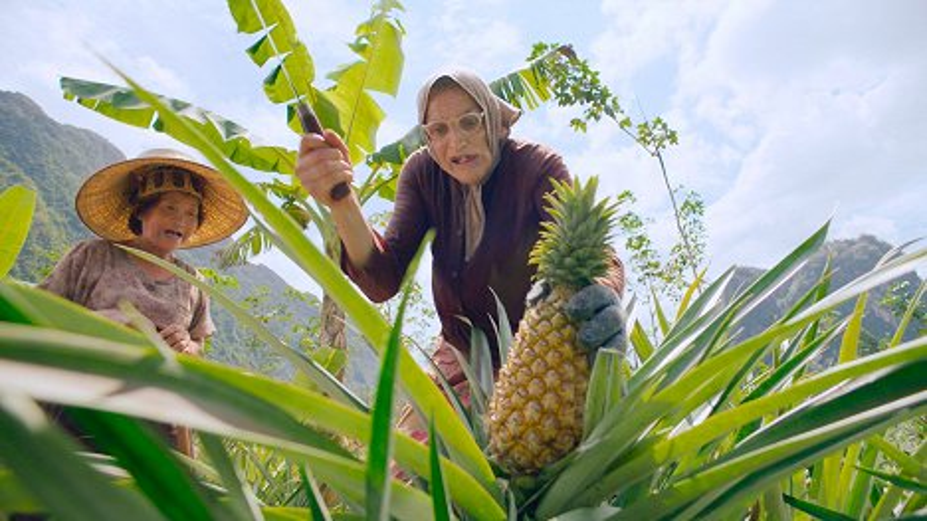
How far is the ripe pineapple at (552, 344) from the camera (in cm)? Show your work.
Endpoints: (574, 179), (526, 474)
Real size ~ 31.1 cm
Size in pixels = sqrt((574 - 526)**2 + (474 - 179)**2) = 299 px
Focal length ~ 650 px
Distance from the camera = focal length * real size / size in pixels = 650 * 31.1 / 299 = 67.6 cm
